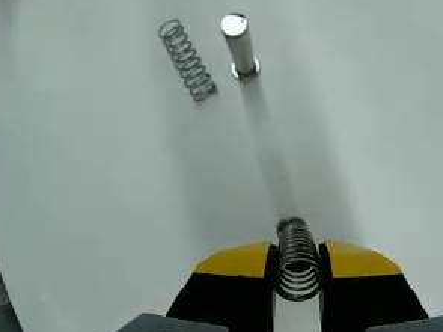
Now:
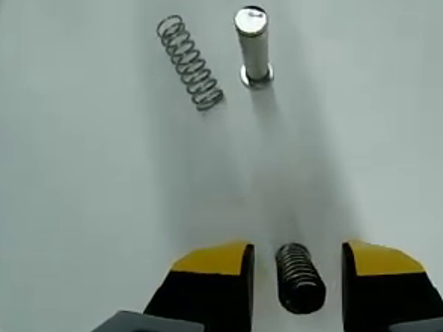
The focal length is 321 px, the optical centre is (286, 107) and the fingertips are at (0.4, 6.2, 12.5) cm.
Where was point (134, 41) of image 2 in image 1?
[138, 43]
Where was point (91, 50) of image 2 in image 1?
[100, 51]
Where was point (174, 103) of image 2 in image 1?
[175, 98]
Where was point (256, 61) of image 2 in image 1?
[243, 57]
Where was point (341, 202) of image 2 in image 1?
[338, 196]
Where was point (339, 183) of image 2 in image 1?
[335, 176]
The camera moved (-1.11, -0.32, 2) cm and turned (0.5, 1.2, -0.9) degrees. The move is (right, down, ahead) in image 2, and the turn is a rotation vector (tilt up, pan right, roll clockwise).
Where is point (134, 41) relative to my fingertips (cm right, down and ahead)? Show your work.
Same point in image 1: (138, 43)
Lens distortion: too large to triangulate
Depth by eye ≈ 16.3 cm
Right of the camera ≈ -8.5 cm
Down from the camera ≈ -3.7 cm
From the fingertips = (right, down, depth) − fingertips = (-8.5, -3.7, 16.3) − (0.4, 6.2, 12.5) = (-8.9, -9.9, 3.8) cm
Would the fingertips close on that exact spot? no
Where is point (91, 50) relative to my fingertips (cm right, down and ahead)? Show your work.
Same point in image 1: (100, 51)
Lens distortion: too large to triangulate
Depth by eye ≈ 16.0 cm
Right of the camera ≈ -11.4 cm
Down from the camera ≈ -3.3 cm
From the fingertips = (right, down, depth) − fingertips = (-11.4, -3.3, 16.0) − (0.4, 6.2, 12.5) = (-11.8, -9.5, 3.5) cm
Would the fingertips close on that exact spot? no
